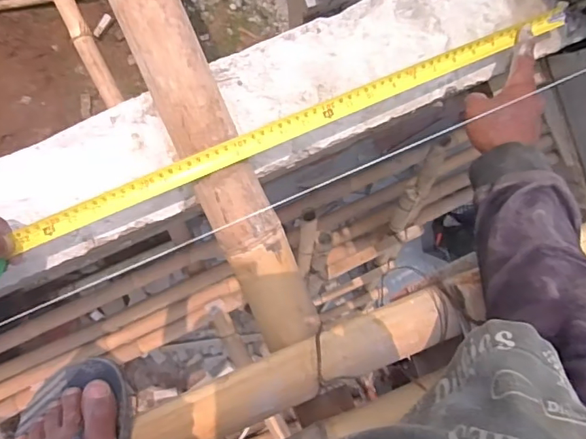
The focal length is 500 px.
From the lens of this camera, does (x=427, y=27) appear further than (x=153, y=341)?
No

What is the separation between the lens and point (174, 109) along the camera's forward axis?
48.9 centimetres

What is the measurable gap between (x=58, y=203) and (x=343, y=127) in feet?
1.085

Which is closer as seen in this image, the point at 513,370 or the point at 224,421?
the point at 513,370

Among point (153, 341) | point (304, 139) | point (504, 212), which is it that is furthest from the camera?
point (153, 341)

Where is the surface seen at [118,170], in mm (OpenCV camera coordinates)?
(-193, -54, 543)

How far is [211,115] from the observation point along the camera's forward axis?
19.55 inches

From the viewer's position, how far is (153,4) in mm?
469

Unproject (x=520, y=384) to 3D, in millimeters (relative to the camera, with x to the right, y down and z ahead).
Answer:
(86, 63, 198)

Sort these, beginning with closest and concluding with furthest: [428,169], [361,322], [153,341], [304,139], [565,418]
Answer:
[565,418]
[361,322]
[304,139]
[428,169]
[153,341]

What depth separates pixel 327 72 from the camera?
0.580 m

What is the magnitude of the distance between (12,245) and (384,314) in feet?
1.220

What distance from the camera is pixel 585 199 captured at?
2.469 feet

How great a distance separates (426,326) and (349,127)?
236 millimetres

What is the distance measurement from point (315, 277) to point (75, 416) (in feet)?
4.563

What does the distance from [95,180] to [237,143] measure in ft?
0.558

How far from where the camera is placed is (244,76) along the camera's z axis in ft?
1.837

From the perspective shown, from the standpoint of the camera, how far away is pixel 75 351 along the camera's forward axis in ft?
6.414

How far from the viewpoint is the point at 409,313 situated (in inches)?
20.20

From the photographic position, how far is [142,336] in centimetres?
195.4

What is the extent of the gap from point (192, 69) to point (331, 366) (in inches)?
12.69

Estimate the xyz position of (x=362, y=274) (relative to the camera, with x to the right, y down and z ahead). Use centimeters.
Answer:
(30.5, 24.4, 225.5)

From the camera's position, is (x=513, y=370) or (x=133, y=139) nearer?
(x=513, y=370)
